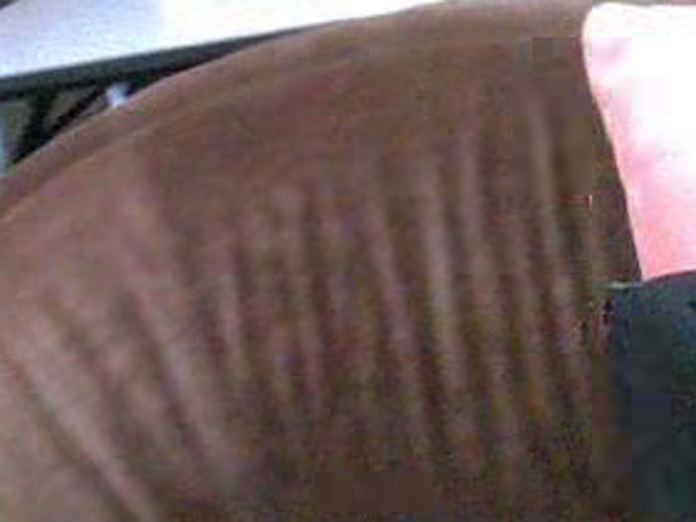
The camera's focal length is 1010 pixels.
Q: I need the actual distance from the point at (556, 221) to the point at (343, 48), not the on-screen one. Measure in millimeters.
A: 208 millimeters.
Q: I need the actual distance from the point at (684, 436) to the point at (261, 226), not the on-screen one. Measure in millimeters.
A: 653 millimeters.
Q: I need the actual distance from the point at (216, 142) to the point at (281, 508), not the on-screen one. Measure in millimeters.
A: 281 millimeters.
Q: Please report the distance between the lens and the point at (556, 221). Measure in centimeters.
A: 69.0 centimeters.
